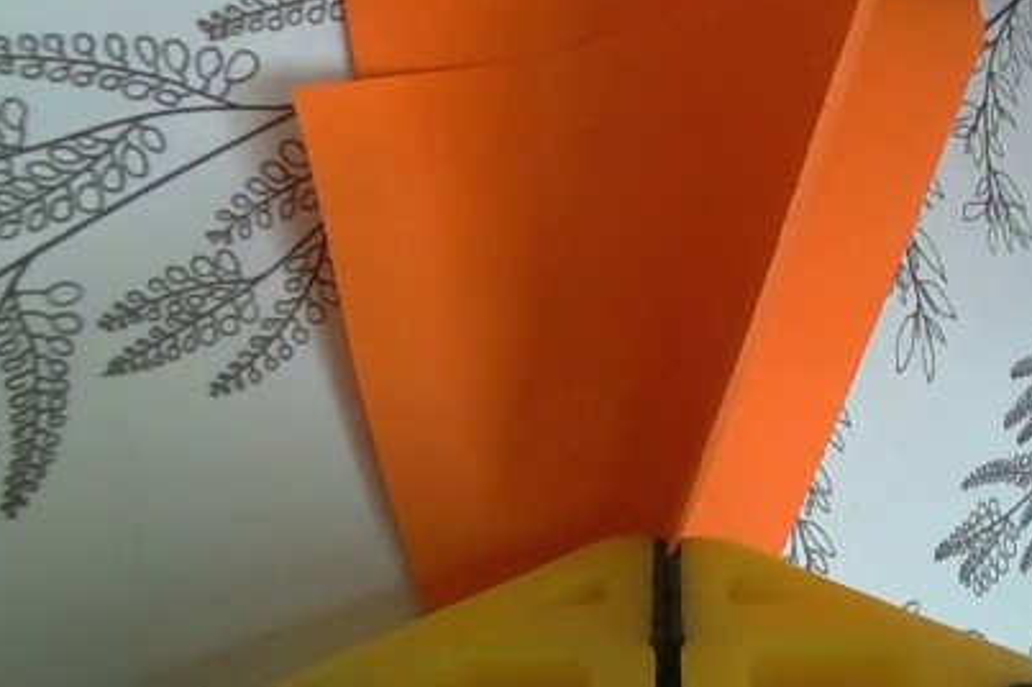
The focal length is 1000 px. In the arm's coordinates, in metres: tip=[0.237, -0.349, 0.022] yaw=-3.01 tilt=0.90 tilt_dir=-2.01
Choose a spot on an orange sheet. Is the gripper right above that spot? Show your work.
Orange sheet: at (626, 162)
Where the gripper would land: (625, 577)
Error right in the image ≈ -0.005 m
Error up in the image ≈ 0.040 m
Image right, in the arm's axes = (cos(yaw), sin(yaw)) = (cos(-3.01), sin(-3.01)) = (-0.991, -0.131)
Image up, in the arm's axes = (-sin(yaw), cos(yaw)) = (0.131, -0.991)
Move = error right * image right + error up * image up = -0.005 * (-0.991, -0.131) + 0.040 * (0.131, -0.991) = (0.010, -0.039) m
Goal = tip + move = (0.237, -0.349) + (0.010, -0.039) = (0.247, -0.388) m
Length of the move = sqrt(0.010^2 + (-0.039)^2) = 0.040 m
Lined up (within 0.02 m)? 0.040 >= 0.02, so no
